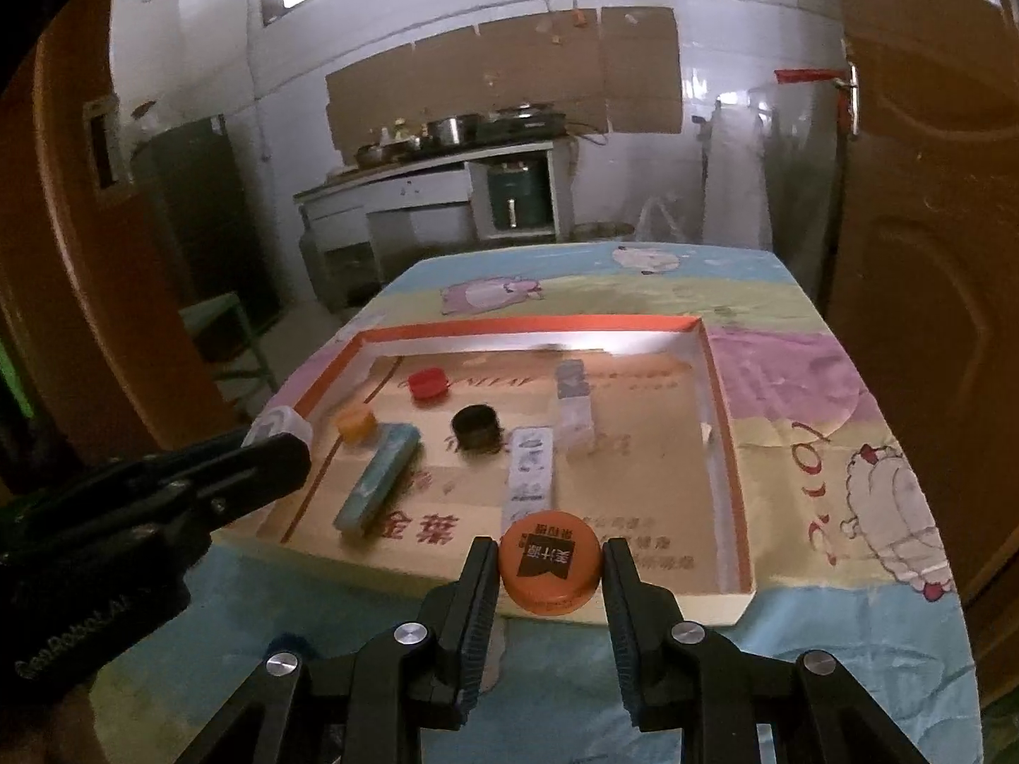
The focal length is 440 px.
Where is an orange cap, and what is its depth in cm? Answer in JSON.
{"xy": [547, 553], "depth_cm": 11.7}
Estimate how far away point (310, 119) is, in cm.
165.7
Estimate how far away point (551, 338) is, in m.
0.341
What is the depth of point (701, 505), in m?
0.221
